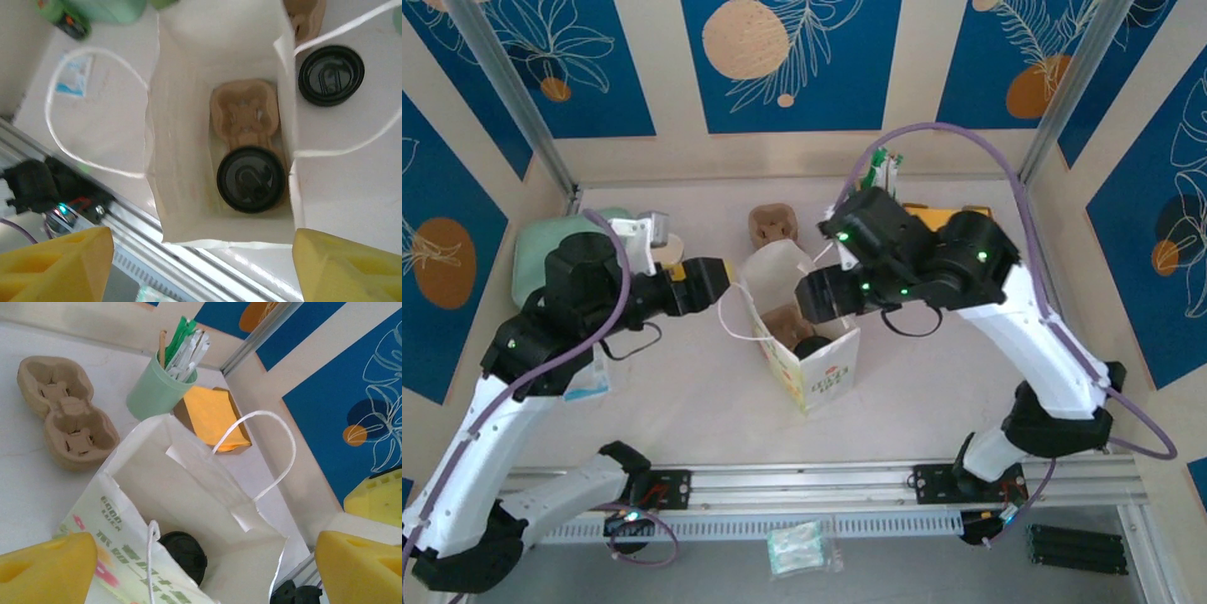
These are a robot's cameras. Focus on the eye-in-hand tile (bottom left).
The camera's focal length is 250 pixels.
- what sideways move puts the gripper in line with the lid at (183,554)?
- 1.1 inches to the left
- Approach-axis distance from fingertips to the lid at (183,554), please.
- ~7.3 inches
- How far should the fingers shift up or down, in the wrist frame, to be in line with the lid at (183,554)?
- 8.3 inches down
